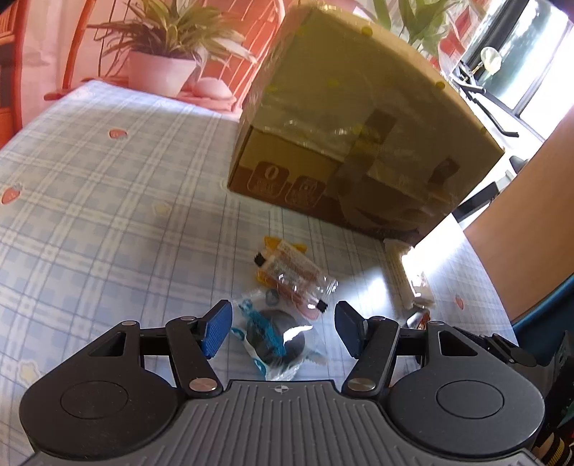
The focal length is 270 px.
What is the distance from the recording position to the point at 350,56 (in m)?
0.179

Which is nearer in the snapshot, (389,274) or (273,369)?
(273,369)

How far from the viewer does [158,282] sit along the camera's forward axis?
0.628 ft

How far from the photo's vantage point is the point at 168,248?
214mm

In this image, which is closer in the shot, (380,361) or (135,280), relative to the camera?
(380,361)

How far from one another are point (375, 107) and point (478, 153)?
0.500 ft

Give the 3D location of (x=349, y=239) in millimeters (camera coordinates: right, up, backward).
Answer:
(86, 3, -331)

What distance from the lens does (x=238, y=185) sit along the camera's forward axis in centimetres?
28.3

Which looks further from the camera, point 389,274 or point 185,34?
point 185,34

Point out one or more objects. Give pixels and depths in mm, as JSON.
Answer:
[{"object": "potted plant", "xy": [161, 67], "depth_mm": 393}, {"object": "blue checked cloth", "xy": [108, 179], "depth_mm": 228}, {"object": "dark round cookie", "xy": [276, 336], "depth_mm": 184}, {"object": "tall taped cardboard box", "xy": [352, 118], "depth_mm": 224}]

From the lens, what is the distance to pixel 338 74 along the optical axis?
19.2 cm

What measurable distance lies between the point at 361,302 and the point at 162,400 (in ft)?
0.815

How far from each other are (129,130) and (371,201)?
1.051ft

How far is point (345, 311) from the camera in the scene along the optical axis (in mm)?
123

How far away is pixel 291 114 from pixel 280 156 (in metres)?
0.047

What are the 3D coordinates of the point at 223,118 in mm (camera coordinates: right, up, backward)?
(-97, 207, -407)

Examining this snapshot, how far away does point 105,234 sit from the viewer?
192 millimetres

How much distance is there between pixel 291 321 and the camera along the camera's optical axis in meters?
0.205
